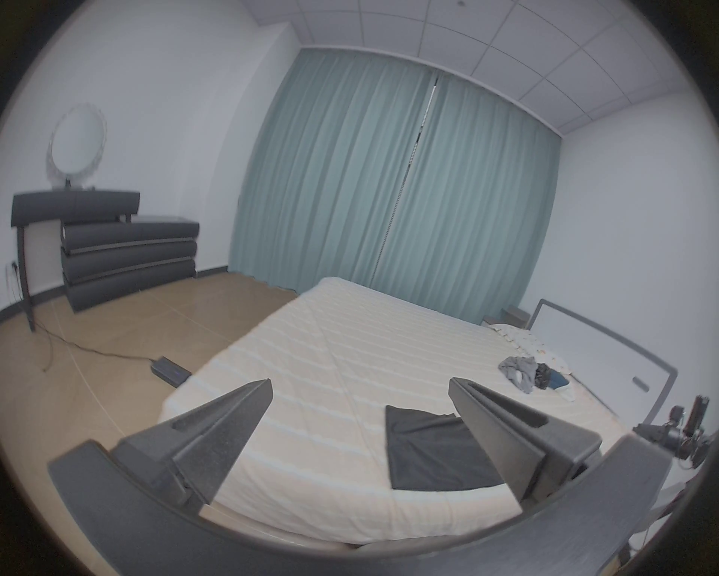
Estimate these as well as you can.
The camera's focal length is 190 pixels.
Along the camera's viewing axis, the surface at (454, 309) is 1.8 m out.
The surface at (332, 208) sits 1.7 m from the camera.
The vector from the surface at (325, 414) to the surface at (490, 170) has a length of 2.3 m.
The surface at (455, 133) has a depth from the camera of 1.5 m.
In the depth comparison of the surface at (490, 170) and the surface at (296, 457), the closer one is the surface at (296, 457).
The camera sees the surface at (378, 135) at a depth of 1.5 m.
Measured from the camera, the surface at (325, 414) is 0.4 m away.
